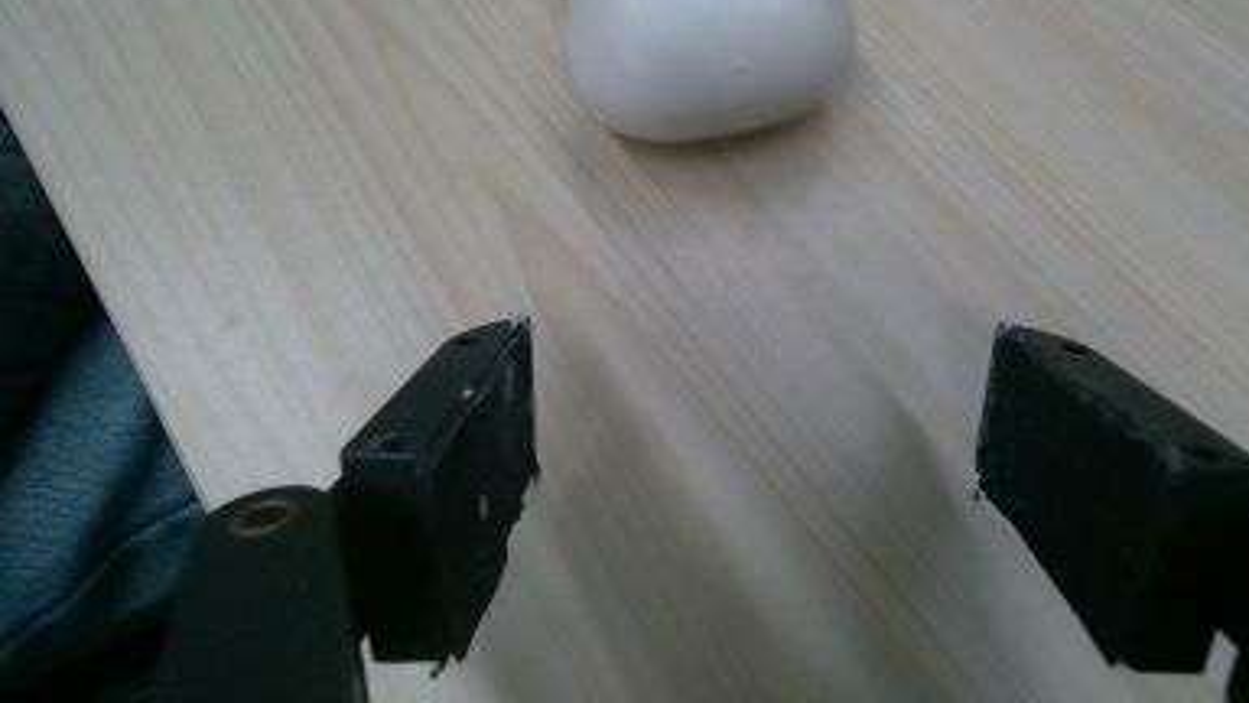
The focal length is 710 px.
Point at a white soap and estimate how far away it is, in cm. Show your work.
Location: (707, 27)
Edge pixels: (567, 32), (853, 32)
Apparent size = 853 - 567 = 286 px
True size: about 5.0 cm
Depth = focal length * true size / apparent size = 710 * 5.0 / 286 = 12.4 cm
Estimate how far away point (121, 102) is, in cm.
14.4
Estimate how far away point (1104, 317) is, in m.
0.13
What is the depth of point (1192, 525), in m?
0.06
